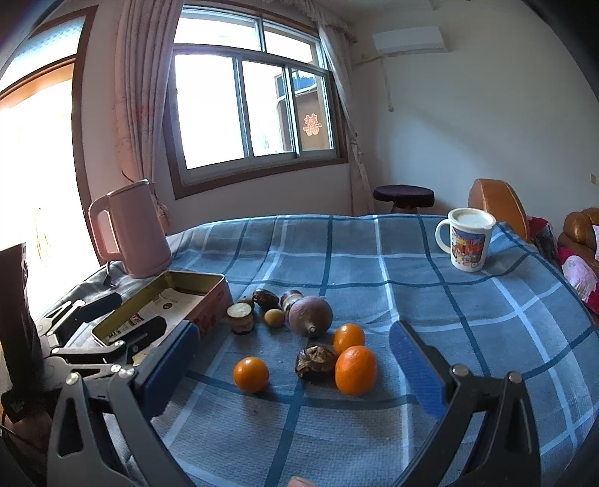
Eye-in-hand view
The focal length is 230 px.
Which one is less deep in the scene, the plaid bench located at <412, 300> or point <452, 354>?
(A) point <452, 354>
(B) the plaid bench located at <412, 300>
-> A
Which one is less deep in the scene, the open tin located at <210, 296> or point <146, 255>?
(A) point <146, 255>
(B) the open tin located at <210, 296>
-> B
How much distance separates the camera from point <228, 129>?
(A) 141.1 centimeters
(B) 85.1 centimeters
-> A
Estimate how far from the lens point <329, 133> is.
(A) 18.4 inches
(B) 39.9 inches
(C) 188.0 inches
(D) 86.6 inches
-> D
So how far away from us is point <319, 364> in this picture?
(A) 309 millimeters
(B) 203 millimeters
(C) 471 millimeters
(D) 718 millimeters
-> B
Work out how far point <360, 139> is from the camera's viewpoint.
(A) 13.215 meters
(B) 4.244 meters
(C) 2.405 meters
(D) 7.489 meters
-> C
